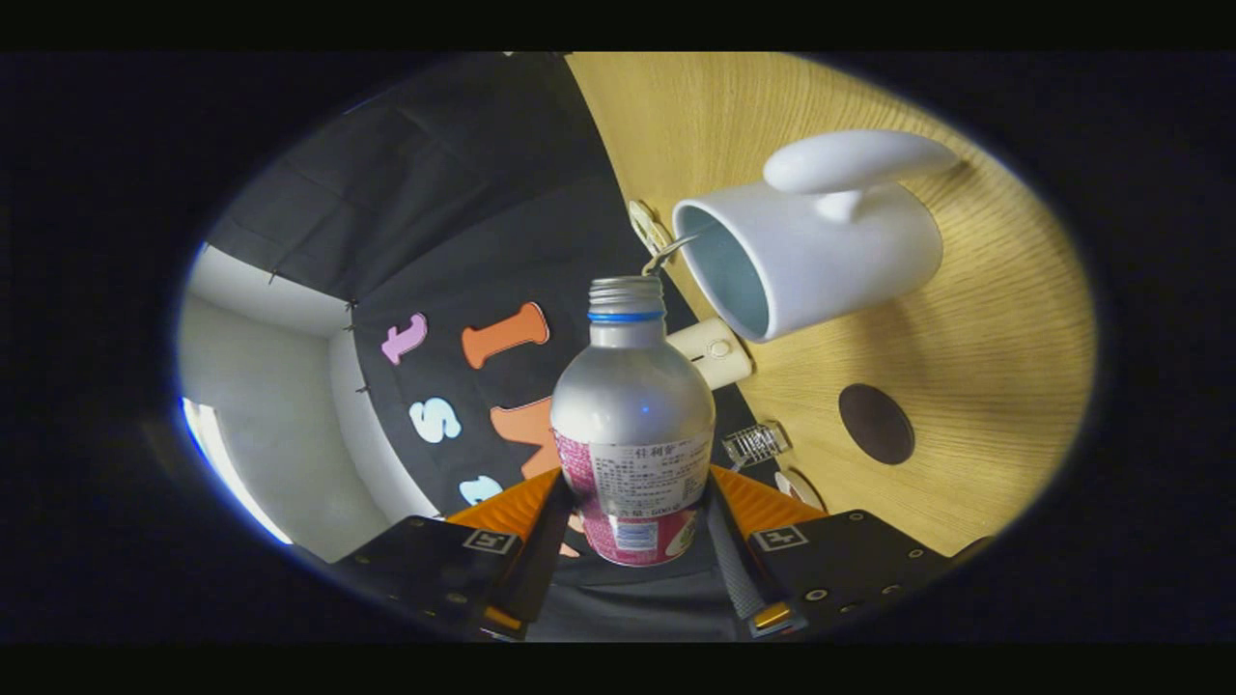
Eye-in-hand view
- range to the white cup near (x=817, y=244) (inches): 2.7
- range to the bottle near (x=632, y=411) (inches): 3.7
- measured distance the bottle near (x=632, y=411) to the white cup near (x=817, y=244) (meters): 0.077
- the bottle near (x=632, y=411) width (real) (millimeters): 56
